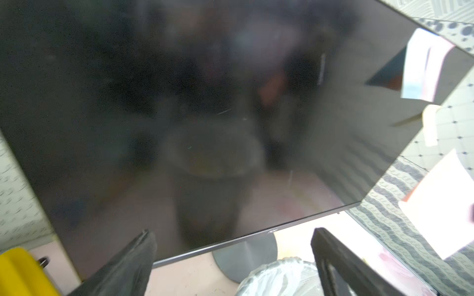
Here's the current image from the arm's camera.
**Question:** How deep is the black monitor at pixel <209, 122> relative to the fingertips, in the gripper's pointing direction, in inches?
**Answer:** Around 3.6 in to go.

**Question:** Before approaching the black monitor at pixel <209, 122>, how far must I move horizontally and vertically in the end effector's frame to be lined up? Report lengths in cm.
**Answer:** The gripper should go 2.4 cm to the left and 3.3 cm up.

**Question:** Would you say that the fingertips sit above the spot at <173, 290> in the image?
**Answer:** Yes.

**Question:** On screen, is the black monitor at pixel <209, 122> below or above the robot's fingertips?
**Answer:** In the camera image, the black monitor at pixel <209, 122> is above the robot's fingertips.

